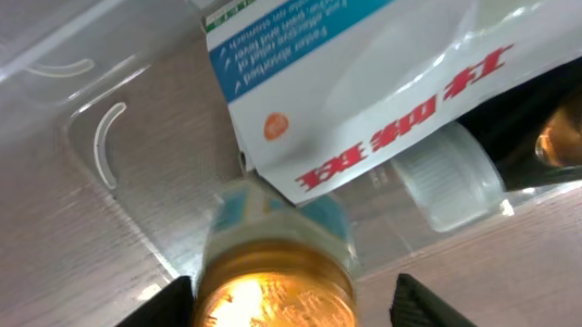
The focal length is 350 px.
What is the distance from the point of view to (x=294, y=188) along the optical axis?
7.2cm

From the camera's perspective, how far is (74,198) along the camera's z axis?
0.422 feet

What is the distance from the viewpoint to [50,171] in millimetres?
124

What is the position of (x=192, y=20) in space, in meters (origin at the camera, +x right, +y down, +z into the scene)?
(-0.030, -0.043, 0.108)

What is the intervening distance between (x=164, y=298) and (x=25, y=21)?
0.093m

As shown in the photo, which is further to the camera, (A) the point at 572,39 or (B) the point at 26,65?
(B) the point at 26,65

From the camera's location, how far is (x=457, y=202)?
0.098 m

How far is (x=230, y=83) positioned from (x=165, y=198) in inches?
3.12

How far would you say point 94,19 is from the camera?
0.351ft

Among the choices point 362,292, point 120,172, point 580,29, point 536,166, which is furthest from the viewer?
point 362,292

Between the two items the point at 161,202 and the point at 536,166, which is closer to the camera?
the point at 536,166

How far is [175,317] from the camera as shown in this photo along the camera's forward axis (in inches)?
3.13

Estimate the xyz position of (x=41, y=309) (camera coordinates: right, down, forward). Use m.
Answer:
(-0.104, 0.061, 0.147)

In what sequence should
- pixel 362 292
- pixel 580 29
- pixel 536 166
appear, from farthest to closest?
pixel 362 292
pixel 536 166
pixel 580 29

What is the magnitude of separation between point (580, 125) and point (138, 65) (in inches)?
4.95

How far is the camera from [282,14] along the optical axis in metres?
0.063

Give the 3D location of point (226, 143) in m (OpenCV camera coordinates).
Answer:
(-0.022, -0.007, 0.122)

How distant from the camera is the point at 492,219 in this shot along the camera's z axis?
0.139 meters

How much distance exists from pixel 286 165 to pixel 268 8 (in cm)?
2.9

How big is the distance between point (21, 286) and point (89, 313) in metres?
0.028

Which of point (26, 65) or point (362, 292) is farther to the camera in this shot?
point (362, 292)

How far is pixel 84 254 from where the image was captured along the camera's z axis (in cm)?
13.8

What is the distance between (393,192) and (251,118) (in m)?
0.085
